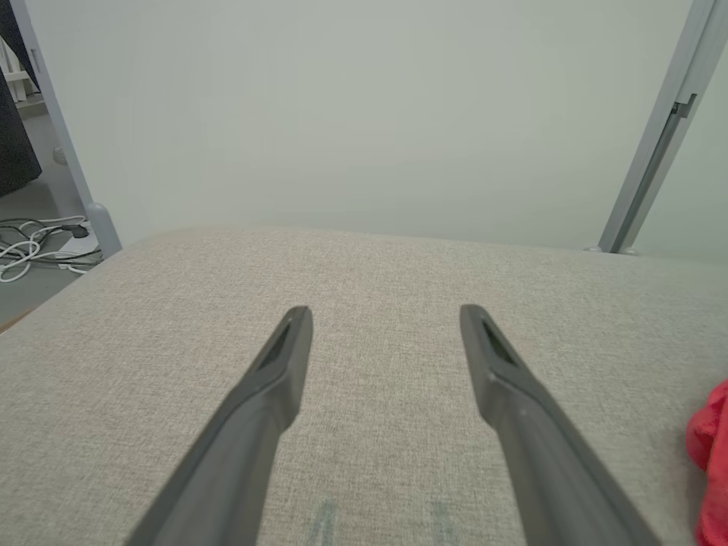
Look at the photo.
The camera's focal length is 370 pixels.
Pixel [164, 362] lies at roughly two hundred thirty-four millimetres from the camera.
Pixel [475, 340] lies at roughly eighty-nine millimetres from the camera.
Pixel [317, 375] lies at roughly two hundred twenty millimetres from the camera.
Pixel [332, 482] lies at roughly one hundred sixty-six millimetres from the camera.
